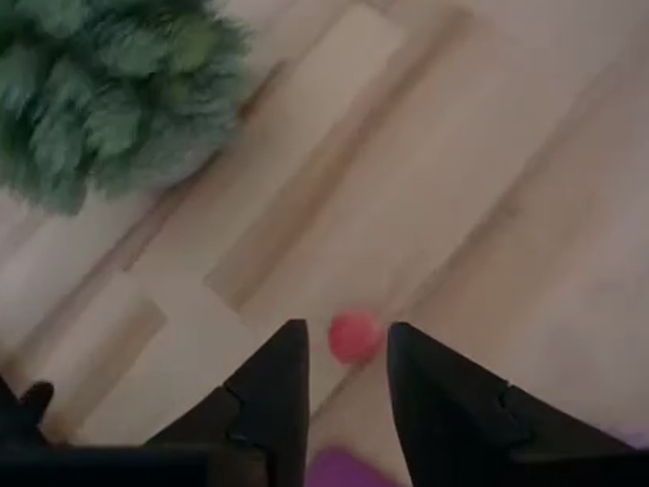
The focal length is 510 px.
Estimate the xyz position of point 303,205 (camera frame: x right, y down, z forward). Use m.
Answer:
(-0.011, -0.020, 0.269)

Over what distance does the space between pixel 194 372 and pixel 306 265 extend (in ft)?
0.26

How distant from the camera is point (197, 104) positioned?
215 mm

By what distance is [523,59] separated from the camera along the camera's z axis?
261 millimetres

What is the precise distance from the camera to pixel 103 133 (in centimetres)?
18.6

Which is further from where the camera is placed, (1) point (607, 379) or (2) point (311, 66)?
(2) point (311, 66)

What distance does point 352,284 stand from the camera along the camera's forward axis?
0.830 ft

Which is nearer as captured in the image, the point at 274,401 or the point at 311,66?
the point at 274,401

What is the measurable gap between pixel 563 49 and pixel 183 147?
19.0 cm

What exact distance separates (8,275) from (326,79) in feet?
0.73

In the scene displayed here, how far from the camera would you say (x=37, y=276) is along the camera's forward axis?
29.4 cm

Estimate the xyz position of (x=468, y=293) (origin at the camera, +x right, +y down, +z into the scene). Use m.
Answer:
(0.067, 0.024, 0.240)

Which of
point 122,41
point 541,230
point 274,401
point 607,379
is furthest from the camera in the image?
point 541,230

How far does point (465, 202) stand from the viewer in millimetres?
251

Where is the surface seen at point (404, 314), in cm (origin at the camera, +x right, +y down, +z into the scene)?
(3.8, 3.4, 24.4)

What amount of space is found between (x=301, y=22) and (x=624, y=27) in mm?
165

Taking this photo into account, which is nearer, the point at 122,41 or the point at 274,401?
the point at 274,401

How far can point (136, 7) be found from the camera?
0.18 m

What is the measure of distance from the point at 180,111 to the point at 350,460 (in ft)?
0.56

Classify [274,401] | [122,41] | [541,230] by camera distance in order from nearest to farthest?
1. [274,401]
2. [122,41]
3. [541,230]

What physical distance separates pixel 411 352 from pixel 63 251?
26.6 centimetres

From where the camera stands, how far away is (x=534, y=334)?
0.23m

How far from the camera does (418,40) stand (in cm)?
27.6
